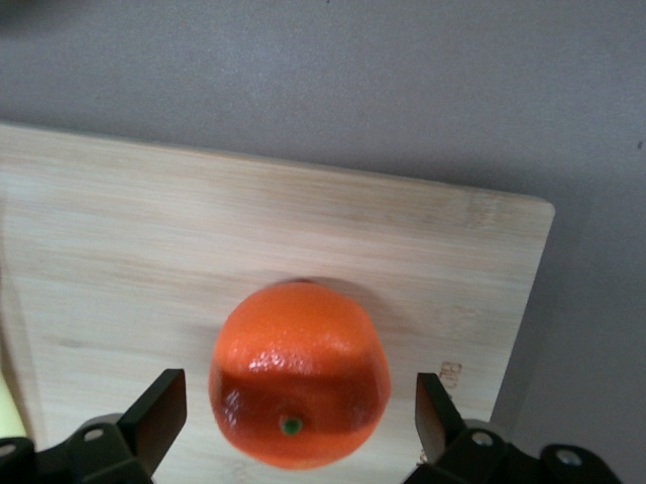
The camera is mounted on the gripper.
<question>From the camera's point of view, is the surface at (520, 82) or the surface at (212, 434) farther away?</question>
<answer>That would be the surface at (212, 434).</answer>
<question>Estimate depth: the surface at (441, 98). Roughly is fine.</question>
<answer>Somewhere near 17 cm.</answer>
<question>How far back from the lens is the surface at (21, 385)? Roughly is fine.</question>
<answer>It's 21 cm away.</answer>
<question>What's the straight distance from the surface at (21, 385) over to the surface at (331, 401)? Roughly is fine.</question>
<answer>Roughly 18 cm in a straight line.</answer>
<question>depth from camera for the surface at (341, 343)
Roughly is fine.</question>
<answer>15 cm.</answer>
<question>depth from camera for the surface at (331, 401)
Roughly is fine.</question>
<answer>About 14 cm from the camera.</answer>
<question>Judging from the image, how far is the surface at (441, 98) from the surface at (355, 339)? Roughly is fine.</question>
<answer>Roughly 11 cm.</answer>
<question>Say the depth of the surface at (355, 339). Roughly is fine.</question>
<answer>Maybe 15 cm.</answer>
